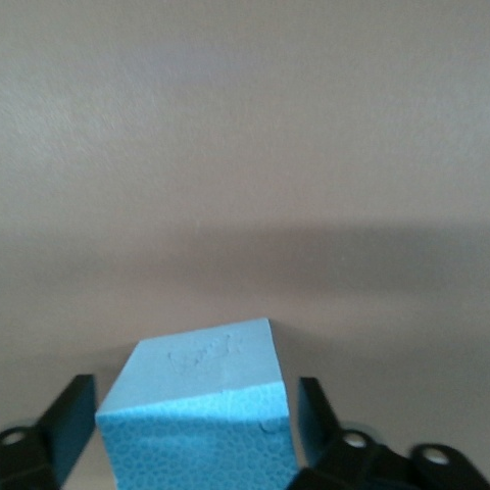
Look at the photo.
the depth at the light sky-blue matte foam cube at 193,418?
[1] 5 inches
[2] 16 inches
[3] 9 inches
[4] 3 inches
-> 1
